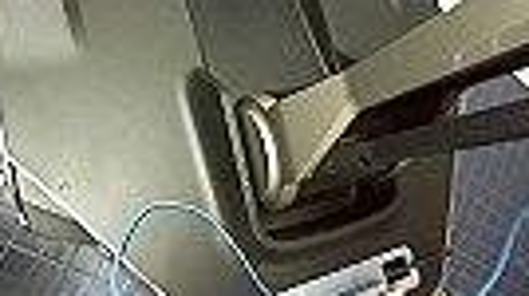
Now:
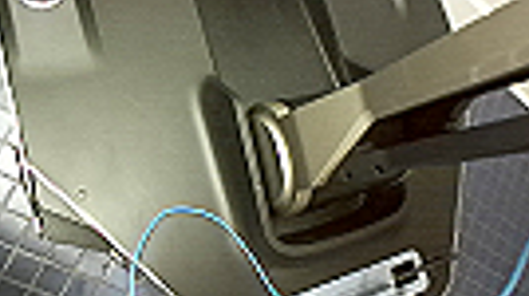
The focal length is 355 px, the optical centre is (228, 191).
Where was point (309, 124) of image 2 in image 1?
[295, 115]
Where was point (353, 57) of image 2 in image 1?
[344, 49]
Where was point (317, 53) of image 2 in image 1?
[309, 46]
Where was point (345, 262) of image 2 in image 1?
[334, 258]
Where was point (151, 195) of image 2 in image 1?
[137, 189]
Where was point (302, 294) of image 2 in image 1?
[290, 290]
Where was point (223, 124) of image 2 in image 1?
[210, 117]
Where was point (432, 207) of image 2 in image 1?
[424, 202]
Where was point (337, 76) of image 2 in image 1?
[329, 69]
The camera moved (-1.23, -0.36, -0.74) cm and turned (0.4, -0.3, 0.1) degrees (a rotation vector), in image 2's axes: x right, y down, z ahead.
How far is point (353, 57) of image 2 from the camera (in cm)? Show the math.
Match in image 1: (344, 49)
Lens distortion: small
Without the rotation = (344, 49) rotated by (-0.4, 0.3, -0.1) degrees = (345, 51)
Shift in x = 345 - 353 = -8 px, too small to triangulate
Estimated depth: about 50.1 cm
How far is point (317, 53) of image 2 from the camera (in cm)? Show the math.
Match in image 1: (309, 46)
Lens distortion: small
Without the rotation = (309, 46) rotated by (-0.4, 0.3, -0.1) degrees = (310, 49)
Shift in x = 310 - 317 = -7 px, too small to triangulate
Estimated depth: about 52.1 cm
